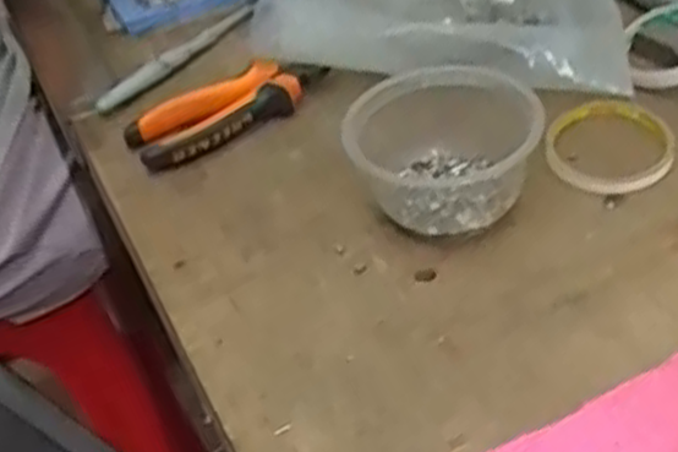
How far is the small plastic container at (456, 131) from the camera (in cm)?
58.9
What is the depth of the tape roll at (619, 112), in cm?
63.1
